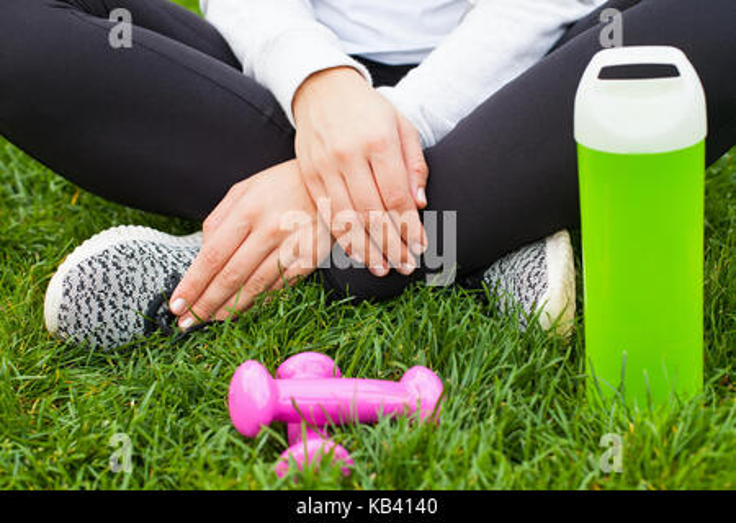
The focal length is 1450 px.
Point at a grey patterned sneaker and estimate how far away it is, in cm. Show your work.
Location: (116, 285)
Edge pixels: (48, 329), (200, 234)
Size in the image = sqrt((200 - 48)^2 + (329 - 234)^2) = 179 px
Physical size: about 14.9 cm
Depth = focal length * physical size / size in the image = 1450 * 14.9 / 179 = 120.7 cm
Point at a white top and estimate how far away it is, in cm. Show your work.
Location: (640, 105)
Edge pixels: (576, 107), (704, 102)
Size in the image = sqrt((704 - 576)^2 + (107 - 102)^2) = 128 px
Physical size: about 8.6 cm
Depth = focal length * physical size / size in the image = 1450 * 8.6 / 128 = 97.4 cm
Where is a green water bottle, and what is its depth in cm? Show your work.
Location: (643, 224)
Edge pixels: (640, 48), (646, 404)
Size in the image = sqrt((646 - 640)^2 + (404 - 48)^2) = 356 px
Physical size: about 24.8 cm
Depth = focal length * physical size / size in the image = 1450 * 24.8 / 356 = 101.0 cm
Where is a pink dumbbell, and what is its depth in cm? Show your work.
Location: (326, 397)
Edge pixels: (228, 401), (440, 394)
Size in the image = sqrt((440 - 228)^2 + (401 - 394)^2) = 212 px
Physical size: about 15.3 cm
Depth = focal length * physical size / size in the image = 1450 * 15.3 / 212 = 104.6 cm
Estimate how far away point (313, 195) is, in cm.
119.2
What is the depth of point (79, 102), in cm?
123.1
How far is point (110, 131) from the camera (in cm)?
124.7
